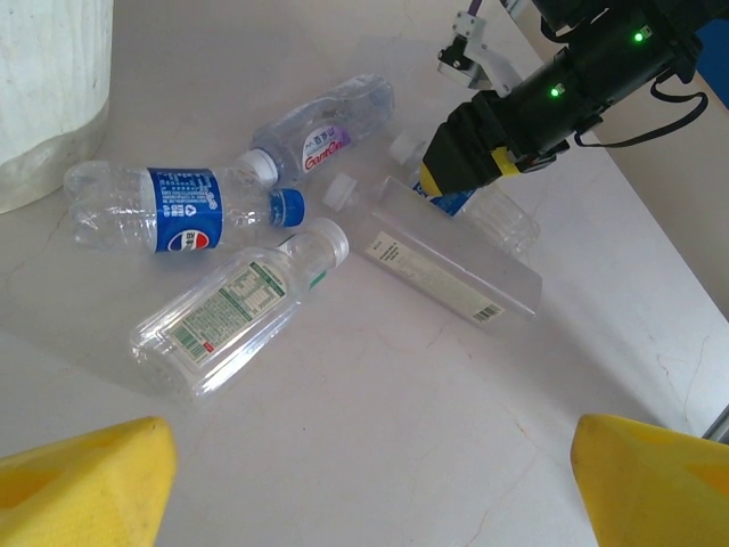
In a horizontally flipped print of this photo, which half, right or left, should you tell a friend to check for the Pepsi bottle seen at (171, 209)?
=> Right
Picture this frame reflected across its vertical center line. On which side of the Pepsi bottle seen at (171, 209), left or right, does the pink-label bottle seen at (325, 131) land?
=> Left
